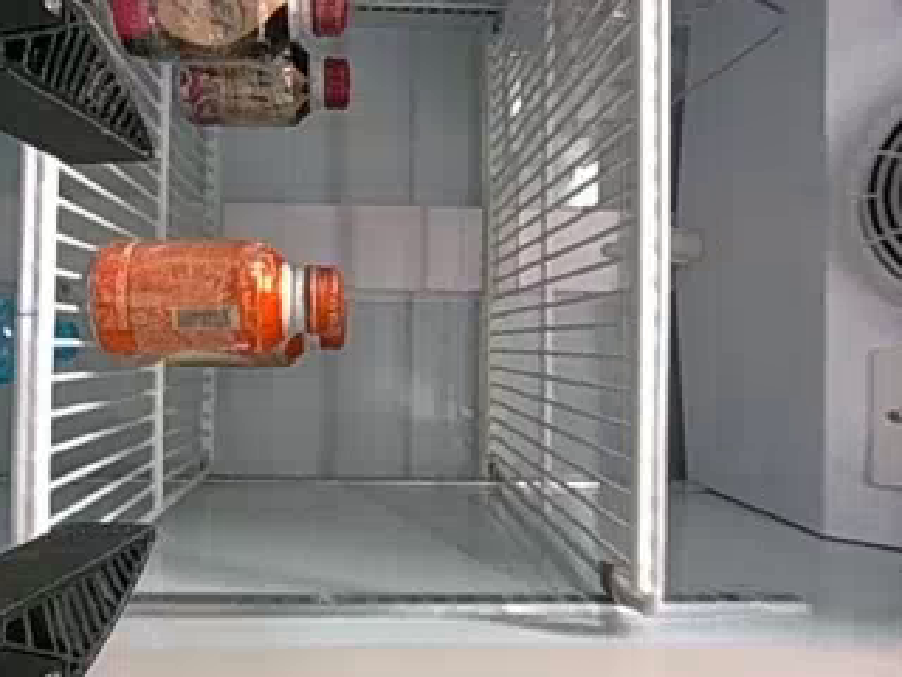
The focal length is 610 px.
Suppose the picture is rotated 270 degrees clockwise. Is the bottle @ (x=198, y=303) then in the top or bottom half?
bottom
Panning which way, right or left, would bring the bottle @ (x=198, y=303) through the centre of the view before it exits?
left
